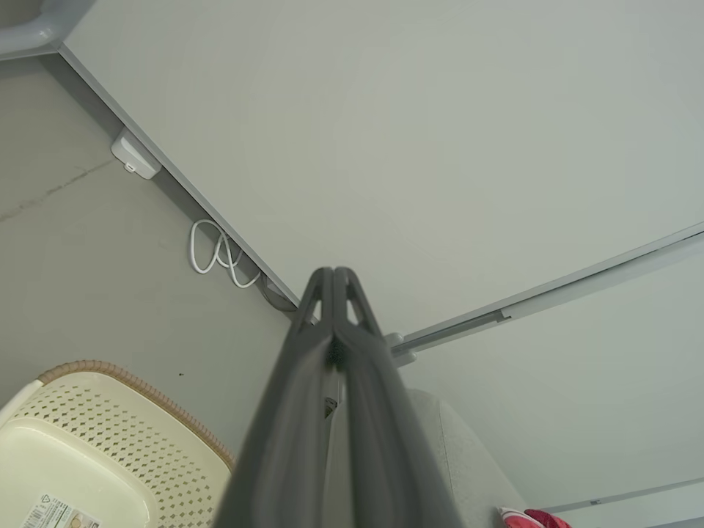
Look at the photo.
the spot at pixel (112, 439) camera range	43.6 cm
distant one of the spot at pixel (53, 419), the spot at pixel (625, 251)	the spot at pixel (625, 251)
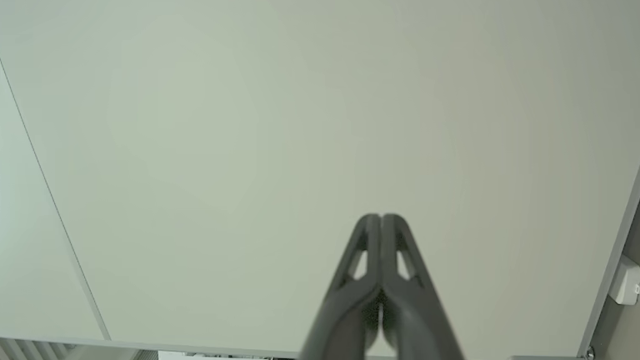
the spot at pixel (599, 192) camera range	68.8 cm
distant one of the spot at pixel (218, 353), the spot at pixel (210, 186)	the spot at pixel (218, 353)
